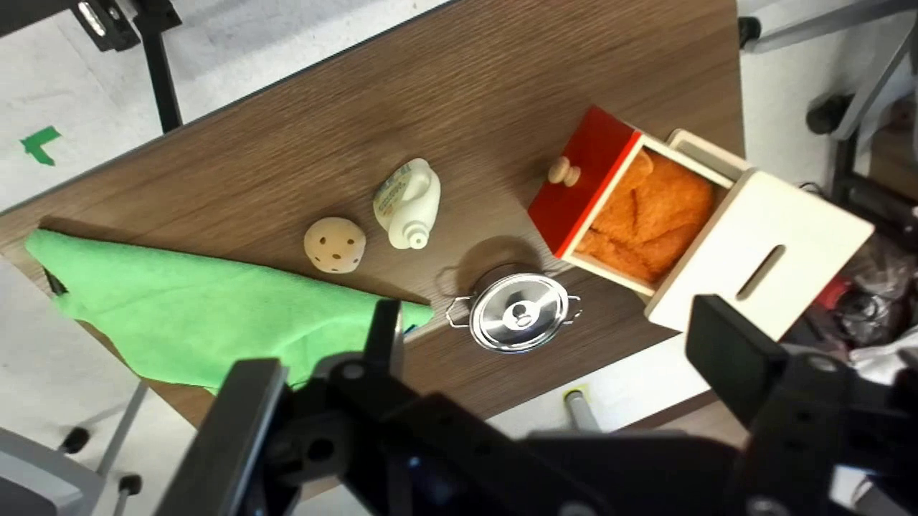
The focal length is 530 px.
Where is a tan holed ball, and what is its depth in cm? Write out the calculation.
Position in the image: (335, 245)
Edge pixels: (303, 245), (365, 245)
Size in pixels = 365 - 303 = 62 px
Actual size ~ 5.2 cm
Depth = focal length * actual size / size in pixels = 530 * 5.2 / 62 = 44.5 cm
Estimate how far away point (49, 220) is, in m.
0.409
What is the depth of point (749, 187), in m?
0.387
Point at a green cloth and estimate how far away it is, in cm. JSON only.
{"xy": [215, 307], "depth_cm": 47.3}
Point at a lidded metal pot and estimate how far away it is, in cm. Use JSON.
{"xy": [521, 314], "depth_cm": 52.1}
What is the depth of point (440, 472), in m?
0.084
